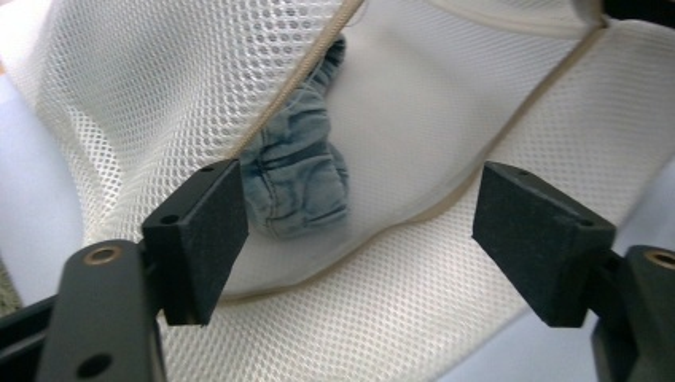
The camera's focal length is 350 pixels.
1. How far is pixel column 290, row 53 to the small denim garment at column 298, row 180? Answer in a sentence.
I get 8.4 cm.
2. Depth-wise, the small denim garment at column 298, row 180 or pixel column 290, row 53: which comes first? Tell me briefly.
Closer: pixel column 290, row 53
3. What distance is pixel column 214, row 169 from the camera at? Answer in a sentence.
It's roughly 9.7 cm from the lens.
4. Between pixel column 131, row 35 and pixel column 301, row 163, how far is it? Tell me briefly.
Roughly 10.3 cm.
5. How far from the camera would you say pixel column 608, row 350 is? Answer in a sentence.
It's about 6.9 cm away.
